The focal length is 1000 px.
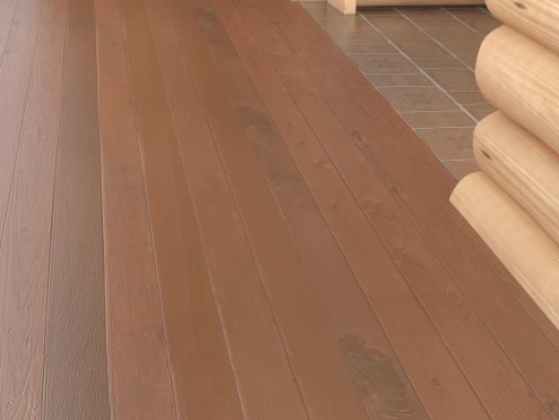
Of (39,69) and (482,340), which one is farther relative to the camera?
(39,69)

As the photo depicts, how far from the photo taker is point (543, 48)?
4030 mm

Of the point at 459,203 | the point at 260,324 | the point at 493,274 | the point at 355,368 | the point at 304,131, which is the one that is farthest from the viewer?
the point at 304,131

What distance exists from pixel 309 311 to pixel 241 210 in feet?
3.16

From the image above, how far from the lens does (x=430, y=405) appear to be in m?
3.22

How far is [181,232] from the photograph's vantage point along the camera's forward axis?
4.37m

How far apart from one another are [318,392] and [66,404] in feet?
2.55

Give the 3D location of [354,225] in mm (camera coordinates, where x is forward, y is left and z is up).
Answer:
(4467, -335, -71)

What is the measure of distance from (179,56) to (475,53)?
2.18 meters

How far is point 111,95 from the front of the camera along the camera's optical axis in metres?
6.10

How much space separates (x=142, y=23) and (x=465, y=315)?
4.78 meters

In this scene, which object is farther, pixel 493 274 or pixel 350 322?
pixel 493 274

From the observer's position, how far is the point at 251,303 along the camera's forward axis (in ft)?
12.5

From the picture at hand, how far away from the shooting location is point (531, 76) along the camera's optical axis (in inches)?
156

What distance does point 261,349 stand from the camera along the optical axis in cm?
352

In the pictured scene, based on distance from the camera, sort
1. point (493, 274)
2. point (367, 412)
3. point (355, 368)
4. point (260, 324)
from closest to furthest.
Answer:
point (367, 412) → point (355, 368) → point (260, 324) → point (493, 274)

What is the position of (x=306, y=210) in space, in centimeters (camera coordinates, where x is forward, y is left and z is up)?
(462, -12, 0)

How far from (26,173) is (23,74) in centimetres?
171

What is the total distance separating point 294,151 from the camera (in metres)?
5.32

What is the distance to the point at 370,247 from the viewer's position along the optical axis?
4272mm

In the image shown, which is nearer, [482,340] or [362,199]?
[482,340]

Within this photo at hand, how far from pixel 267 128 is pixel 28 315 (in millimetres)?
2247

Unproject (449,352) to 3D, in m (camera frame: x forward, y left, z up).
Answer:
(3.51, -0.60, -0.50)
